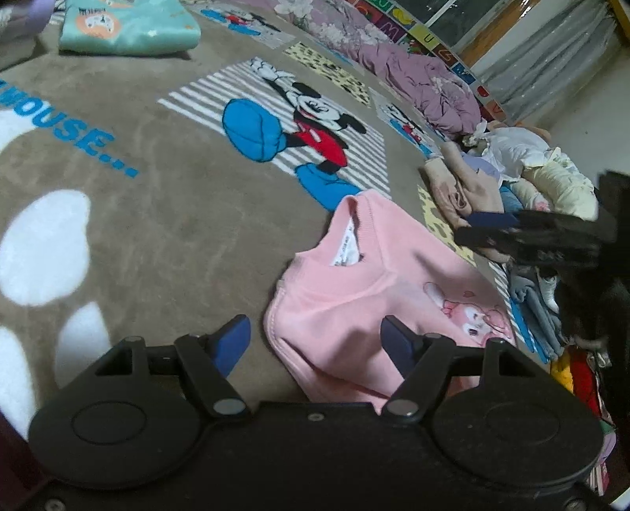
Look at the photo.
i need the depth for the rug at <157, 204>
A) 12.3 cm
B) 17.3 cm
B) 17.3 cm
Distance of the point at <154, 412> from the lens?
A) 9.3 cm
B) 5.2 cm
B) 5.2 cm
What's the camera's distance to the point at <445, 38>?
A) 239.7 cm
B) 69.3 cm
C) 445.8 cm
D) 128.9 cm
D) 128.9 cm
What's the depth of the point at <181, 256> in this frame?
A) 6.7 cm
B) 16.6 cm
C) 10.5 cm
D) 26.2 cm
B) 16.6 cm
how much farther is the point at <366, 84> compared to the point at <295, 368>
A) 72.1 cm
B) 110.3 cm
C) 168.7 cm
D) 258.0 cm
A) 72.1 cm
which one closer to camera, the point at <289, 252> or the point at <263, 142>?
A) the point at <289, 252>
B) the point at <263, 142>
A) the point at <289, 252>
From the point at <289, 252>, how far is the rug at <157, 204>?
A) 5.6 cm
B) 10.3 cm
B) 10.3 cm
